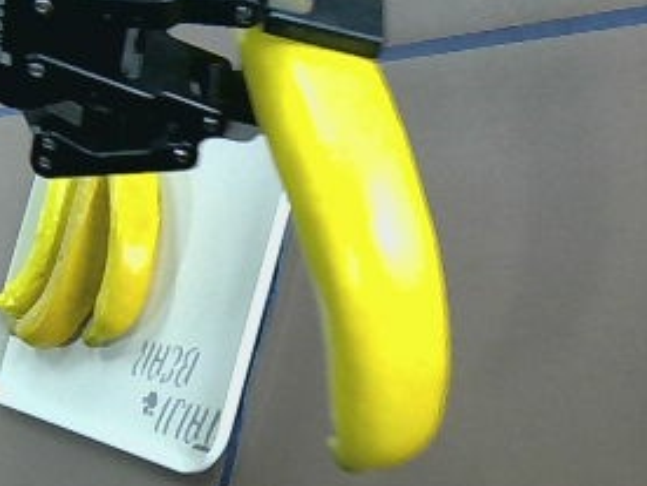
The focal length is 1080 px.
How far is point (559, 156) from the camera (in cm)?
57.4
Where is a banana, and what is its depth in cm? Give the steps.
Pixel: (380, 428)
Edges: (315, 47), (410, 458)
Apparent size = sqrt((410 - 315)^2 + (458 - 47)^2) = 422 px
True size: about 13.8 cm
Depth = focal length * true size / apparent size = 1080 * 13.8 / 422 = 35.3 cm
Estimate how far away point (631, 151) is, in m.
0.540
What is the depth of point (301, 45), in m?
0.328
